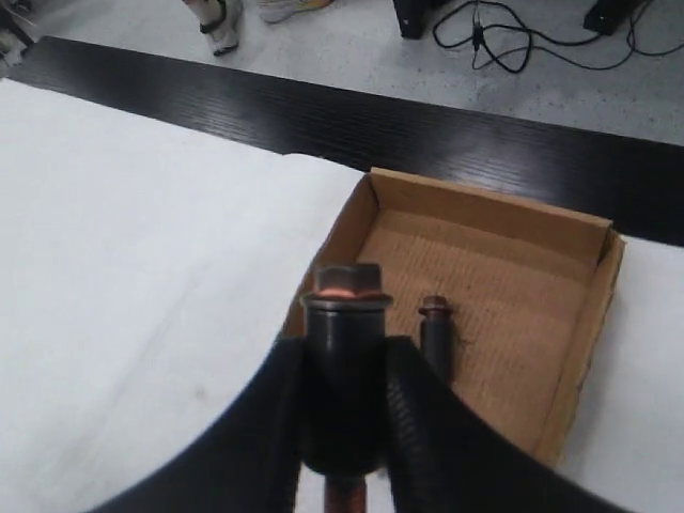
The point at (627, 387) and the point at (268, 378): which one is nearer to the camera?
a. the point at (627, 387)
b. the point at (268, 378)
b. the point at (268, 378)
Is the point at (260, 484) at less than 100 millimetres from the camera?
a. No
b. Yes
b. Yes
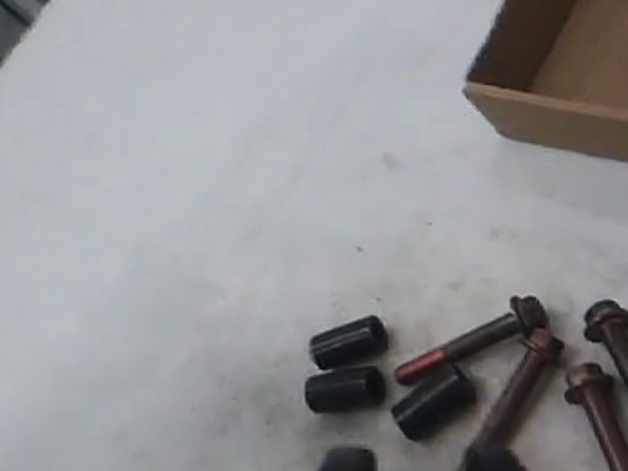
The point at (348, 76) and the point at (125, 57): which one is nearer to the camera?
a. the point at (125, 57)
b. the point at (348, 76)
b. the point at (348, 76)
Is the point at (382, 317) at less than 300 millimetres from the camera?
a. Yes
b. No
b. No
